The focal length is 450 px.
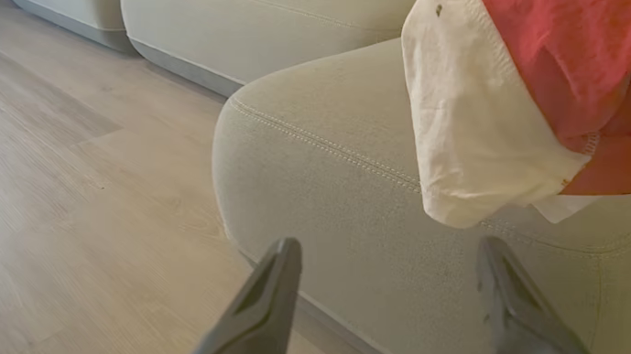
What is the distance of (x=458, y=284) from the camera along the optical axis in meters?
0.389

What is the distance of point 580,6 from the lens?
160 mm

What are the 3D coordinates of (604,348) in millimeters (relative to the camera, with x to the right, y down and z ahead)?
(248, 149, 345)

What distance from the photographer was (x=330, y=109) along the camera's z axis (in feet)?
1.742

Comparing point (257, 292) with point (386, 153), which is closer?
point (257, 292)

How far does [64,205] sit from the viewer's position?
102.2 centimetres

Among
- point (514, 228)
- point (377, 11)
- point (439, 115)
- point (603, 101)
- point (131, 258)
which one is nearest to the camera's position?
point (603, 101)

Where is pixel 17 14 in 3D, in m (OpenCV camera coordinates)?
(-1.439, -0.796, 2.487)

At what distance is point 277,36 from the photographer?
1.128 m

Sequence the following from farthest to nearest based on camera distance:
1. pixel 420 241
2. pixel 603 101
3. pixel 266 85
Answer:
pixel 266 85 > pixel 420 241 > pixel 603 101

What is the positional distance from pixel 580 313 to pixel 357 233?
0.743 ft

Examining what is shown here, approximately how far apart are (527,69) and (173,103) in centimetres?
140.1

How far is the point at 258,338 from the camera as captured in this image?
0.266ft

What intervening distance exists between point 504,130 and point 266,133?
1.300ft

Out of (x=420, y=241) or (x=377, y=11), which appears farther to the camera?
(x=377, y=11)

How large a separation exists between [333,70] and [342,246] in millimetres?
249

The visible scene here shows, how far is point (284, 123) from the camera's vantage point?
1.791 ft

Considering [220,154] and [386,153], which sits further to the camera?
[220,154]

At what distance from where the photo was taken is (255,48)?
1204mm

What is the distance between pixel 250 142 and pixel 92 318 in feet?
1.336

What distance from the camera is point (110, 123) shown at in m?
1.365

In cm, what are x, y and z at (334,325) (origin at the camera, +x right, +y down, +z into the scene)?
(2.5, 20.2, 61.0)

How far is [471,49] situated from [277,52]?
3.287 feet
